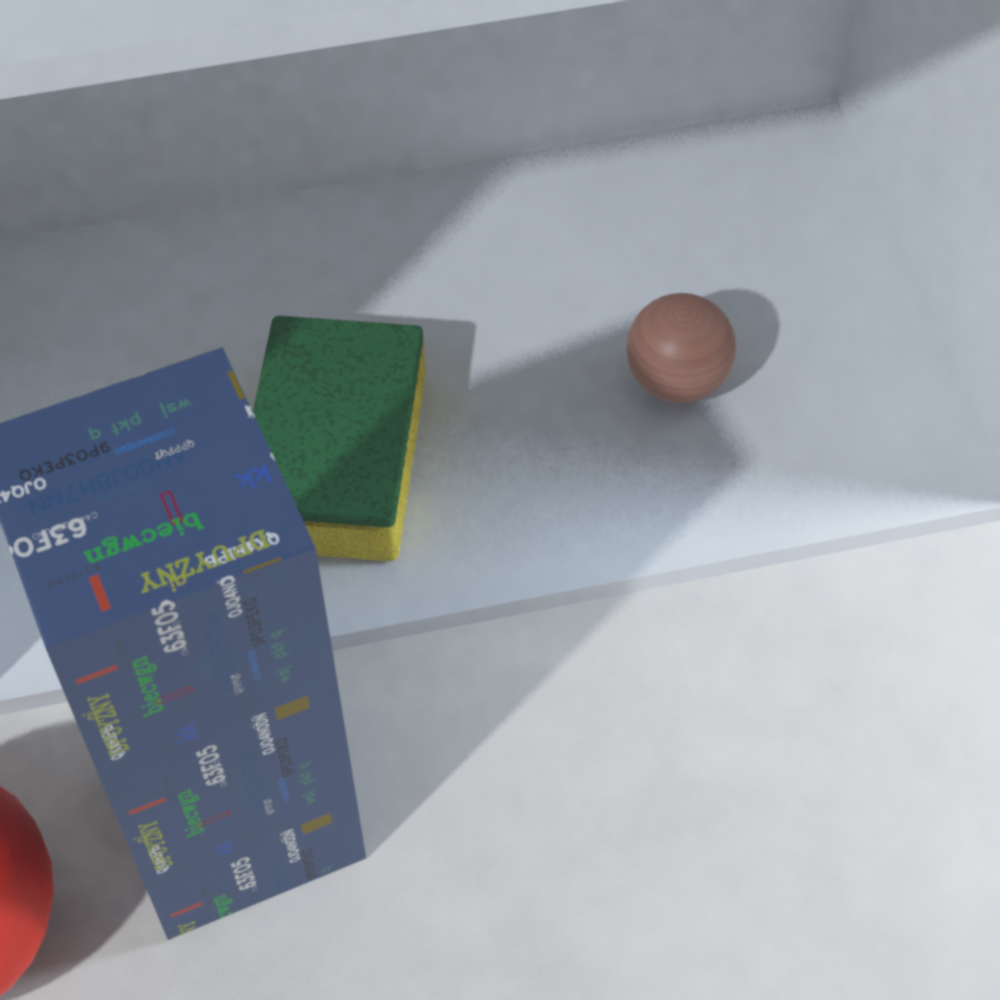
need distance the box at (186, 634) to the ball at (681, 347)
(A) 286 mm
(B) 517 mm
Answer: A
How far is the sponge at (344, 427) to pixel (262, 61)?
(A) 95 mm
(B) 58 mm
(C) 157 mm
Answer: C
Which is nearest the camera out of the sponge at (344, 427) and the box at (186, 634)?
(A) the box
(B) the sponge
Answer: A
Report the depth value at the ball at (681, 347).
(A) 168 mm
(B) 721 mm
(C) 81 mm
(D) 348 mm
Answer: B
